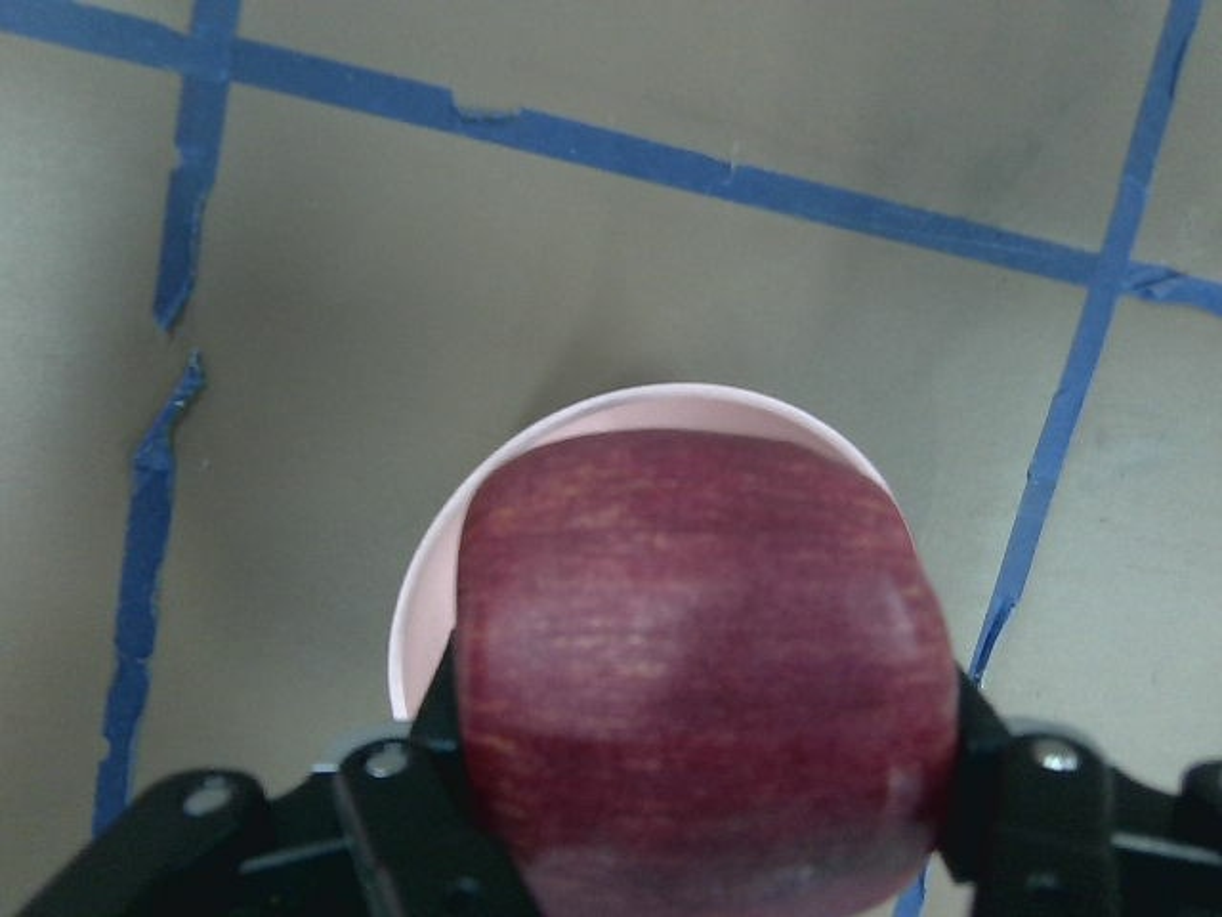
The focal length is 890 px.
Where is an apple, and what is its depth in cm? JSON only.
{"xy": [707, 686], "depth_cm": 10.5}
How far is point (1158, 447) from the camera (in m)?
0.27
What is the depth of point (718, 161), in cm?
22.9
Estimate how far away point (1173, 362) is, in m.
0.27
